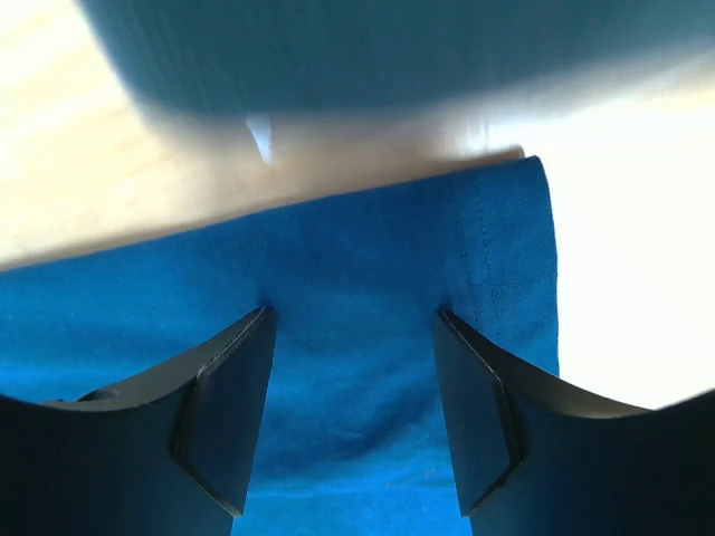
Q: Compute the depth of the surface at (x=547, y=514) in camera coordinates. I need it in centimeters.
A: 6.6 centimeters
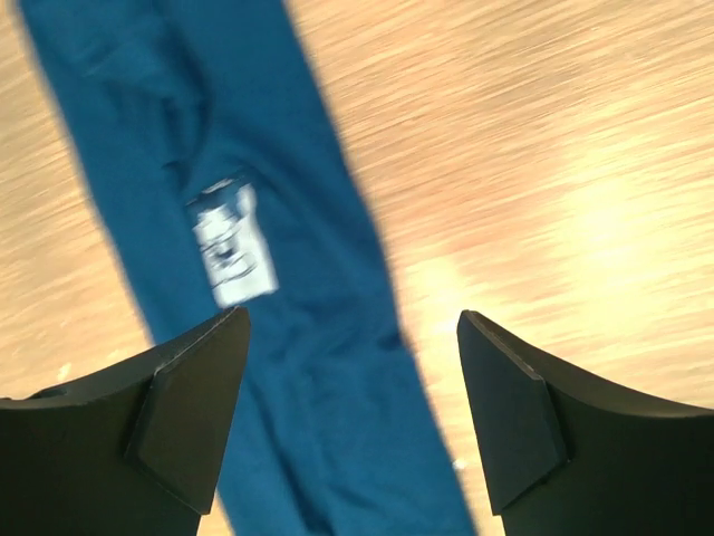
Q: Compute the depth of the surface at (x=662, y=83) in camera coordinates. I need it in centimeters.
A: 26.6 centimeters
